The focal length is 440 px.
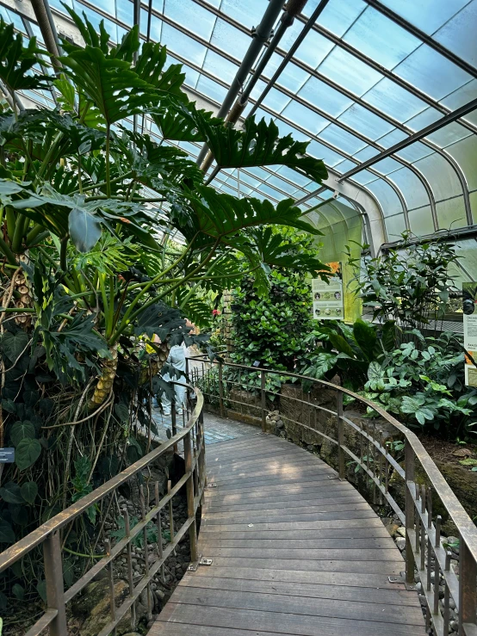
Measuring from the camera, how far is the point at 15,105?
5.78 feet

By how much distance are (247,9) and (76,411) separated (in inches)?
169

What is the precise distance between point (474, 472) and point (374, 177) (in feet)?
15.4

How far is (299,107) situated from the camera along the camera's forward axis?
5680mm

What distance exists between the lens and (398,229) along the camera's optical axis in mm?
6672

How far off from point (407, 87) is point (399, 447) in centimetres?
343

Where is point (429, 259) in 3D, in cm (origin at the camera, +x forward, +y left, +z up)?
(409, -176, 54)

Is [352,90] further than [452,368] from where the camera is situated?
Yes

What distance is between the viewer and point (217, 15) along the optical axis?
4.62 metres

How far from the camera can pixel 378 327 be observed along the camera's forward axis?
213 inches

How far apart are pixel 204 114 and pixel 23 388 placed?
61.7 inches

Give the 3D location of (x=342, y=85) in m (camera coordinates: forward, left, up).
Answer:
(4.86, -1.14, 2.55)

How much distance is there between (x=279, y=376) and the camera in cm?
555

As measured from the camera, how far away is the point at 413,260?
15.4 feet

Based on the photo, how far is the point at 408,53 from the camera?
13.1 feet

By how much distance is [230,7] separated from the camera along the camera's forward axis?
177 inches

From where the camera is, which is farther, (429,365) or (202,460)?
(429,365)

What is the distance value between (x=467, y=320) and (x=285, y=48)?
3551mm

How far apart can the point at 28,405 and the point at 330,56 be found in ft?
14.3

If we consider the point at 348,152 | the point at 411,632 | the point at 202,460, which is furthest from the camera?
the point at 348,152

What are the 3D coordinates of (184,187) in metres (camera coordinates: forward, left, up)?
(1.95, 0.24, 0.57)

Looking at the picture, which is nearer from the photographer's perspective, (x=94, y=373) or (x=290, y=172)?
(x=94, y=373)

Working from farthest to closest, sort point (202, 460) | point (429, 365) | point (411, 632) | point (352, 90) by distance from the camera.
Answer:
point (352, 90) → point (429, 365) → point (202, 460) → point (411, 632)
